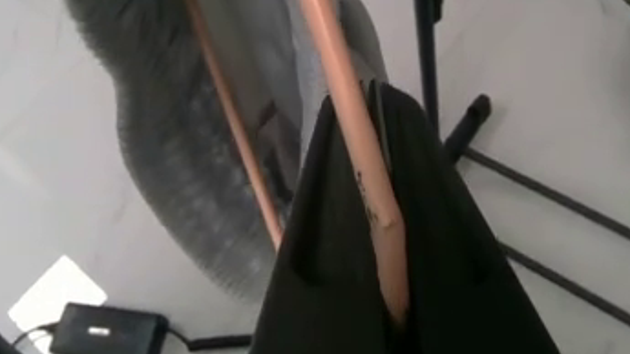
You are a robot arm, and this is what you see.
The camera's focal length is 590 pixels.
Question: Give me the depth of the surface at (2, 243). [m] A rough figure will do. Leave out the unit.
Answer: 1.3

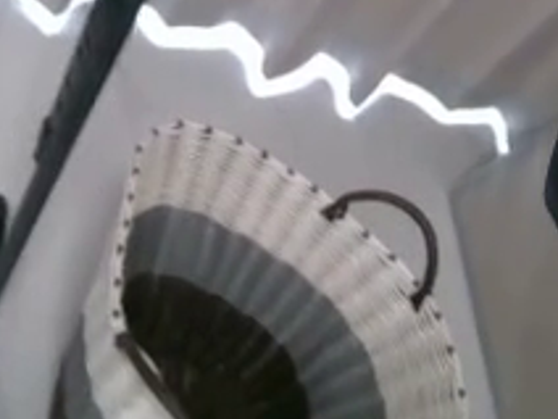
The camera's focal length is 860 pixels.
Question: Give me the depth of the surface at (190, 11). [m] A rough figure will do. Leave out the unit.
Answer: 1.6

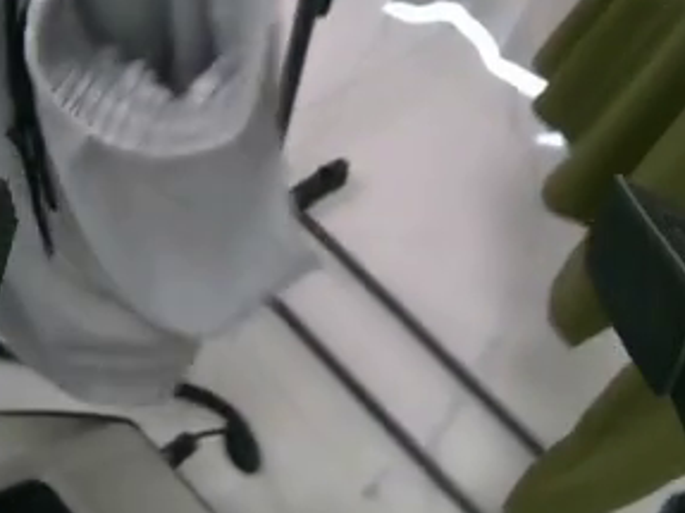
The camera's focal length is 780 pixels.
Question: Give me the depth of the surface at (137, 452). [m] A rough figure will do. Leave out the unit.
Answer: 0.8

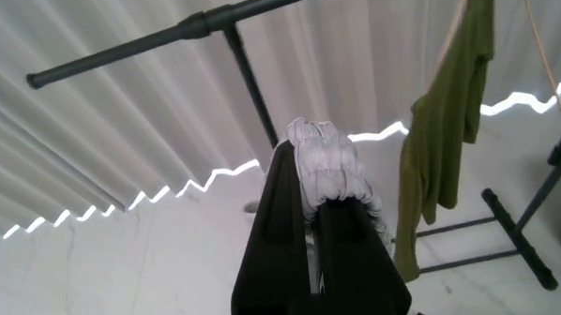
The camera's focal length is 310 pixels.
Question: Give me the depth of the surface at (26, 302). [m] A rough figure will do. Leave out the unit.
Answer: 1.6

